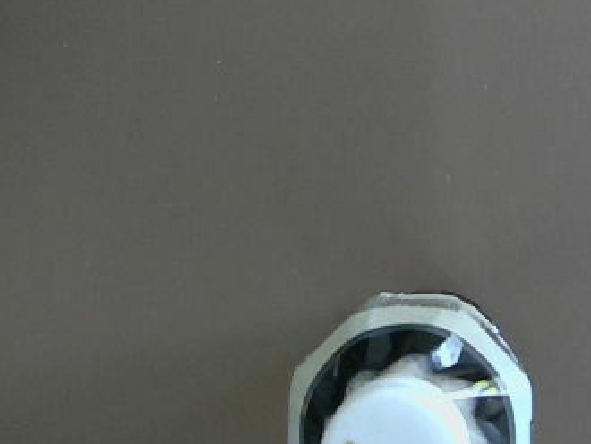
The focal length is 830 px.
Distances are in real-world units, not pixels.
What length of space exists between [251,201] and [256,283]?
0.038 m

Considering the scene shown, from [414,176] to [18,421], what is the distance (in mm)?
210

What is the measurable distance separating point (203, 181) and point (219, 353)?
0.078 m

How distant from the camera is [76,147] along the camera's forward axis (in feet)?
1.325

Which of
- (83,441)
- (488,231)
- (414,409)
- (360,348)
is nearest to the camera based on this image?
(414,409)

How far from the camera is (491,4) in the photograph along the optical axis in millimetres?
372

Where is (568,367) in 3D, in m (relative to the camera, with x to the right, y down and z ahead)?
(0.118, 0.063, 0.354)

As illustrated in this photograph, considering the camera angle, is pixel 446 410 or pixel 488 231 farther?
pixel 488 231

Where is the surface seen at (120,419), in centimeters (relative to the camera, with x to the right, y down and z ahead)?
(-7.7, 8.8, 38.8)

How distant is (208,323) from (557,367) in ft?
0.512

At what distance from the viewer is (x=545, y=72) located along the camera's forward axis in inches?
14.37

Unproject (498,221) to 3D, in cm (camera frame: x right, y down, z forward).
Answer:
(9.1, 0.0, 36.4)

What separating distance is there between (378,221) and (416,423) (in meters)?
0.212

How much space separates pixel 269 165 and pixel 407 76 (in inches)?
3.00

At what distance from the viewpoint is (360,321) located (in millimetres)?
207

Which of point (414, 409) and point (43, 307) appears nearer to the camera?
point (414, 409)

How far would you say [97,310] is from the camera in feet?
1.296

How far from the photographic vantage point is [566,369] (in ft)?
1.160

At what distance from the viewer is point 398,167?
14.74 inches

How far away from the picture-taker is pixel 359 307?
0.372m

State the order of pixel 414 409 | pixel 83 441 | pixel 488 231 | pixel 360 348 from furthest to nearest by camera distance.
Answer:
1. pixel 83 441
2. pixel 488 231
3. pixel 360 348
4. pixel 414 409

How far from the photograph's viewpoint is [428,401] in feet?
0.549
